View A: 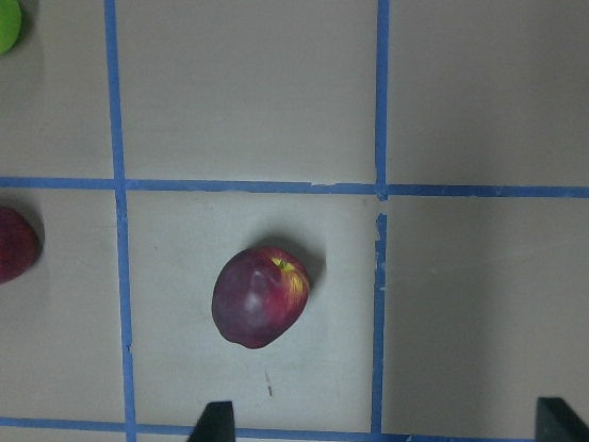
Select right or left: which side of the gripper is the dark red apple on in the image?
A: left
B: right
A
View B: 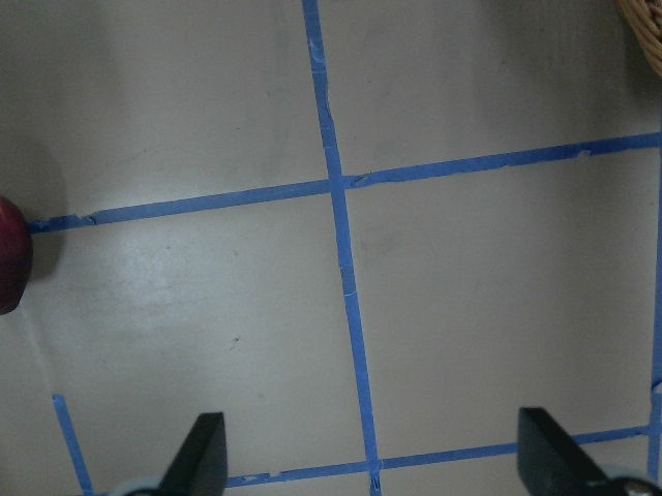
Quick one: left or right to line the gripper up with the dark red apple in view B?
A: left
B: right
A
